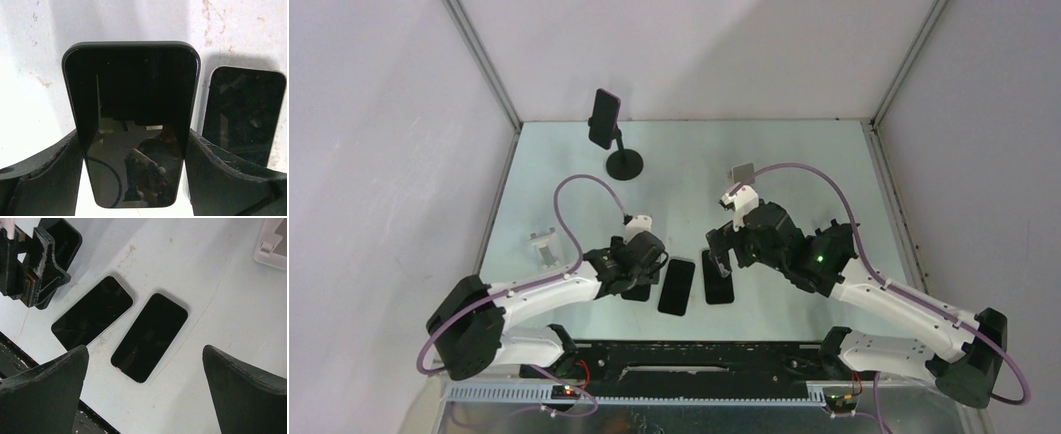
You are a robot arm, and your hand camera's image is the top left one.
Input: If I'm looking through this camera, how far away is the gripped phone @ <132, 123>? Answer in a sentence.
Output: It's 4.7 inches away.
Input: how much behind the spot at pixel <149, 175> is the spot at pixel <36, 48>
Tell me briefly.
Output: Approximately 1.6 inches.
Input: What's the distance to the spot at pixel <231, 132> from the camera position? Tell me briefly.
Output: About 7.6 inches.
